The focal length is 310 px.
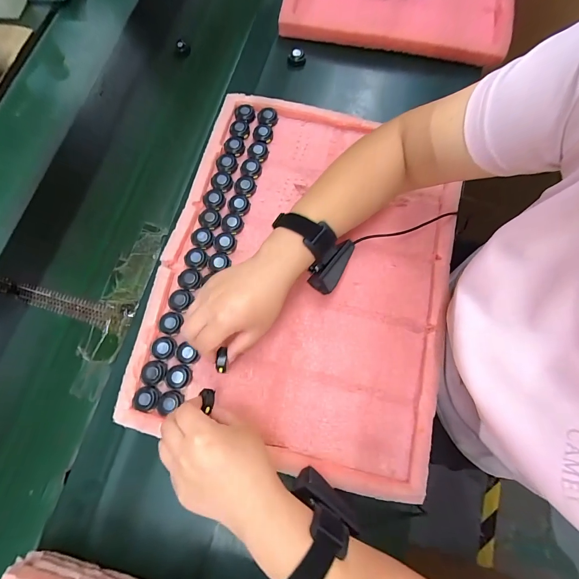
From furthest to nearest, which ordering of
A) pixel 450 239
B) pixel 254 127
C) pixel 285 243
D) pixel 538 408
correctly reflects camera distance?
pixel 254 127
pixel 450 239
pixel 285 243
pixel 538 408

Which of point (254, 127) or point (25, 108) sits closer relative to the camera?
point (254, 127)

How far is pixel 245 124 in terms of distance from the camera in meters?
0.47

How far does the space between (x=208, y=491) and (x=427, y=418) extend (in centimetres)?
25.4

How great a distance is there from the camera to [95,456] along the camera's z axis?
0.38 meters

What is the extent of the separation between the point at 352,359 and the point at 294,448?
12.7 cm

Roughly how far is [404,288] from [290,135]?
0.29 metres

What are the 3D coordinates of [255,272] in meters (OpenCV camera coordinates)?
(-0.035, -0.018, 0.322)

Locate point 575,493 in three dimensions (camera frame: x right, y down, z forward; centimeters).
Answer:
(17.9, 12.8, 19.3)

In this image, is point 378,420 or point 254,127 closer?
point 378,420

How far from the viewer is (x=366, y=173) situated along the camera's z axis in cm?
34.5

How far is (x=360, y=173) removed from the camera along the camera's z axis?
0.34 meters

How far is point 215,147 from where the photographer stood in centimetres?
46.5

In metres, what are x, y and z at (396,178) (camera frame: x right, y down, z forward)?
(0.124, -0.129, 0.357)

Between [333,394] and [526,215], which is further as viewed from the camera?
[333,394]

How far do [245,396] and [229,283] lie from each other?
5.95 inches

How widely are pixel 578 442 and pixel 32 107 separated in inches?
39.41

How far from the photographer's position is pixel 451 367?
0.41m

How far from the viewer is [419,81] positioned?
21.01 inches

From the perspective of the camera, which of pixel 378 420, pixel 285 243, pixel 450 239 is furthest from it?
pixel 450 239

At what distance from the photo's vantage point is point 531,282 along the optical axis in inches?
10.61

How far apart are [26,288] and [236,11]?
0.68 metres

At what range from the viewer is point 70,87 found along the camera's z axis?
743 millimetres
